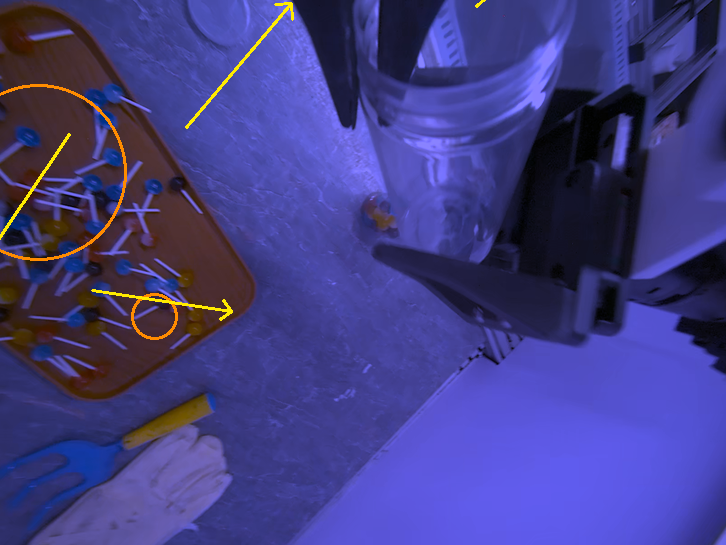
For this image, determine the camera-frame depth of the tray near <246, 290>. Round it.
39 cm
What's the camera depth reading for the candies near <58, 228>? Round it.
30 cm
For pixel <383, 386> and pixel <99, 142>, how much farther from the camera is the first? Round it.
24 cm
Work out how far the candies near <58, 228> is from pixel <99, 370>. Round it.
15 cm
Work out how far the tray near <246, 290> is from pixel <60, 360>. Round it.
19 cm
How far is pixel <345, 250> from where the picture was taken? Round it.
44 cm
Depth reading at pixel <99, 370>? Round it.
35 cm
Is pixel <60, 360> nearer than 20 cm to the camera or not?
no
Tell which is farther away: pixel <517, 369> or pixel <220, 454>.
pixel <517, 369>
